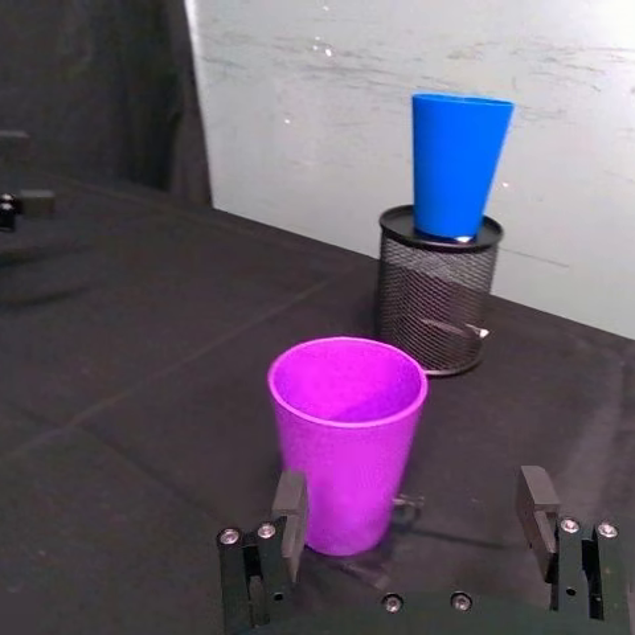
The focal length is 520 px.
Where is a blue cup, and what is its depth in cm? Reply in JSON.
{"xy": [459, 131], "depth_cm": 30.0}
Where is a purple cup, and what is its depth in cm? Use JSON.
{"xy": [347, 393], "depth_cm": 24.7}
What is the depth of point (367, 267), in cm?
53.2
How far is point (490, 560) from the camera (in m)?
0.237
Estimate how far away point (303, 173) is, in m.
0.929
